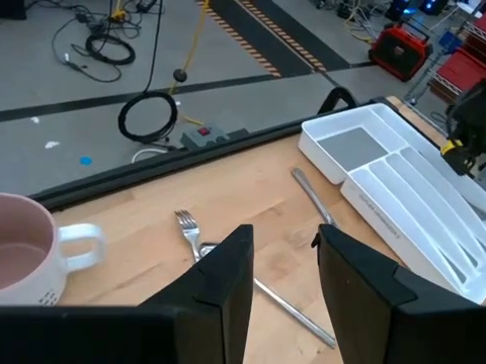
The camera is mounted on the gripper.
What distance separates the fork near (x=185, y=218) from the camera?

427 millimeters.

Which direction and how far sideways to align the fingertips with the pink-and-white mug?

It comes to 252 millimeters to the left.

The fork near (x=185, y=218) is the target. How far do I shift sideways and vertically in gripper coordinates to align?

The gripper should go 104 millimeters to the left and 131 millimeters down.

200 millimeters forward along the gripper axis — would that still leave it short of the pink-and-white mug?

nope

